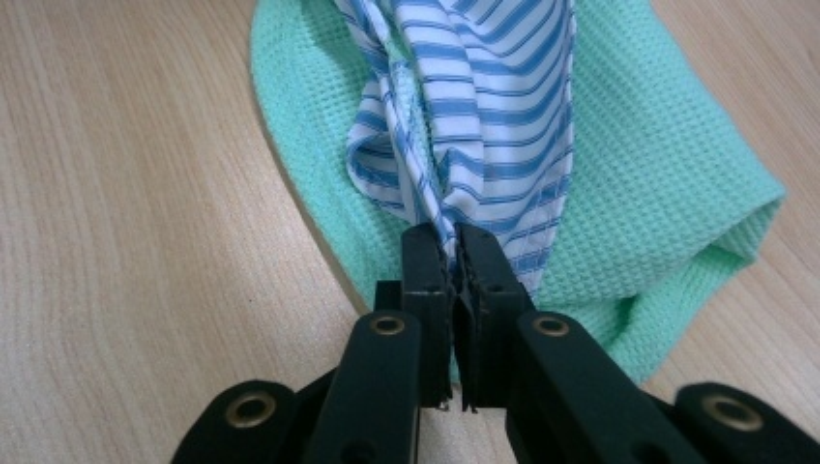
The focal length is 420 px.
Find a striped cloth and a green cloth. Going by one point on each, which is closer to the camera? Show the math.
Striped cloth: at (459, 138), depth ≈ 9.8 cm
Green cloth: at (675, 196), depth ≈ 12.2 cm
Comparison: 9.8 < 12.2
Closer to the camera: striped cloth
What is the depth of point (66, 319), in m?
0.093
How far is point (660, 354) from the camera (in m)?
0.123
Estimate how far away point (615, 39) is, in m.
0.131
